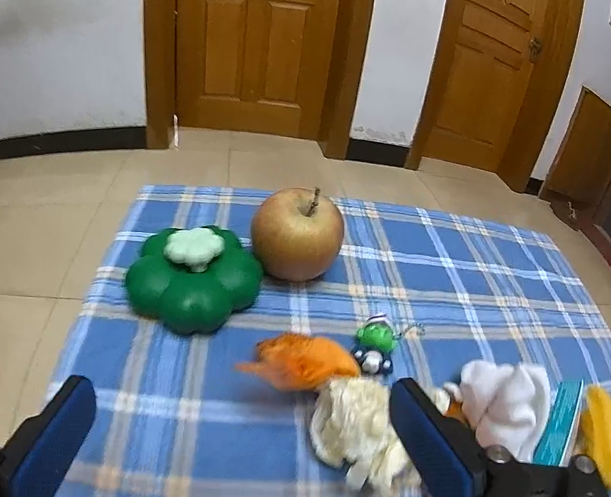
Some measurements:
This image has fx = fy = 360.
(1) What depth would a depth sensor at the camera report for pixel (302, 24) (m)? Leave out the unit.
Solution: 1.52
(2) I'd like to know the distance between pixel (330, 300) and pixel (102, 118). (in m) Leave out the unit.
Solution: 1.68
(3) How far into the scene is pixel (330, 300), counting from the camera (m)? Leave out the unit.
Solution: 0.26
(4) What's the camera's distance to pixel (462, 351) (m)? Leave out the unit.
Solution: 0.25
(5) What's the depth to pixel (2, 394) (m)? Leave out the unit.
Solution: 0.59
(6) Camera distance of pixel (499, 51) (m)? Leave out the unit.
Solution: 1.67
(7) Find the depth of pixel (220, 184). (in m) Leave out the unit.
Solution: 1.43
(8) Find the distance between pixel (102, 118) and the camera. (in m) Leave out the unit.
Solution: 1.44
